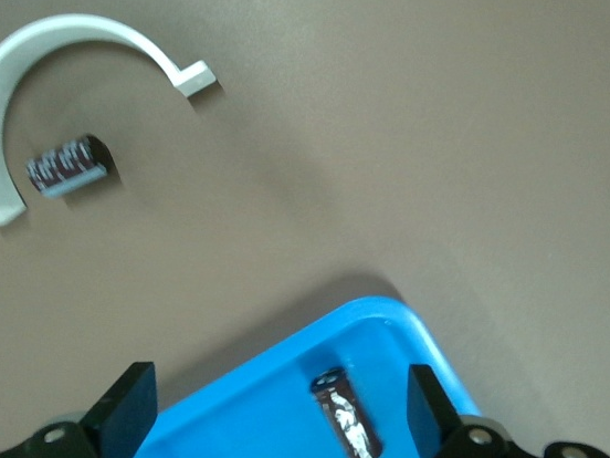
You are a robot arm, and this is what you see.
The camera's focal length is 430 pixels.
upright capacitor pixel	can't see any upright capacitor
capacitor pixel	(346, 428)
